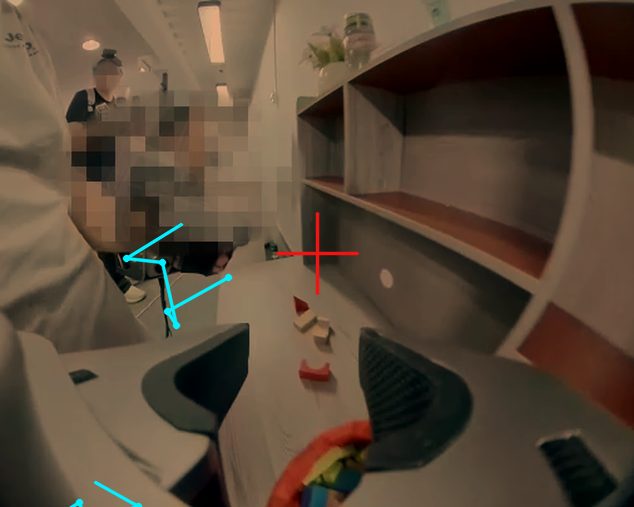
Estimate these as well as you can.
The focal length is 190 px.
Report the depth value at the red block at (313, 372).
0.354 metres
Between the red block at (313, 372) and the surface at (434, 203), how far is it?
0.385 metres
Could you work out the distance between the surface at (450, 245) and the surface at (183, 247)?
0.270 metres
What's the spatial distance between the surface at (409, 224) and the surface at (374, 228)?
0.281 metres
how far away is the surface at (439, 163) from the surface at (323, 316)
0.452 metres
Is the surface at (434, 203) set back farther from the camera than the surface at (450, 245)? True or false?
True
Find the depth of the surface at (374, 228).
0.487 metres
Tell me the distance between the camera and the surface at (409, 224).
0.210 metres
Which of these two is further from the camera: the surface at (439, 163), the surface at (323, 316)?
The surface at (323, 316)
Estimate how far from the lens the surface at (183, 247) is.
0.174 metres
